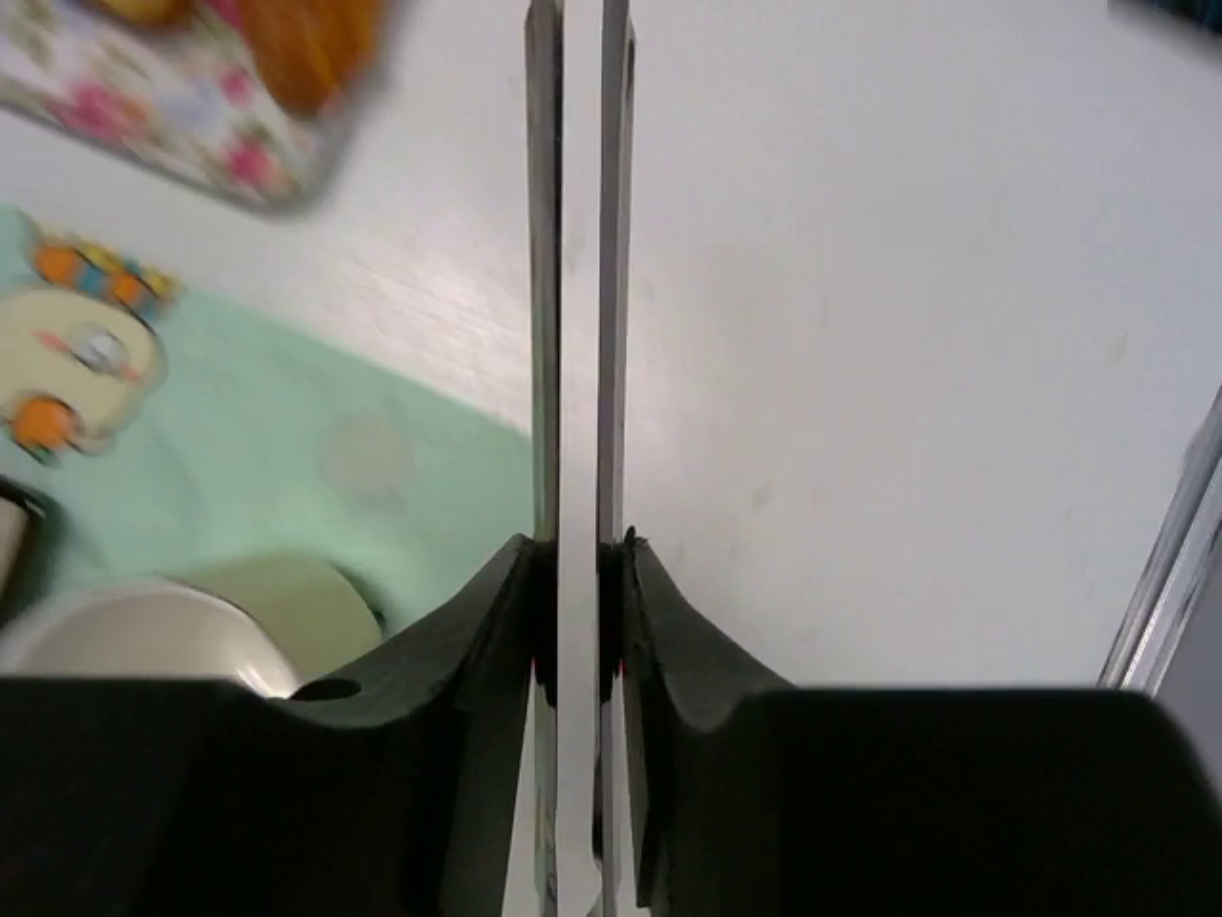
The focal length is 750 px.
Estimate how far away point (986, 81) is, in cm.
31.4
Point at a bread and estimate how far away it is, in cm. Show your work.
Location: (312, 46)
Endpoints: (254, 57), (371, 57)
Apparent size = 371 − 254 = 117 px
Physical size ≈ 4.2 cm
Depth = focal length × physical size / apparent size = 750 × 4.2 / 117 = 26.9 cm
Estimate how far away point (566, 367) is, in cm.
30.4
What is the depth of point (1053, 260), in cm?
31.6
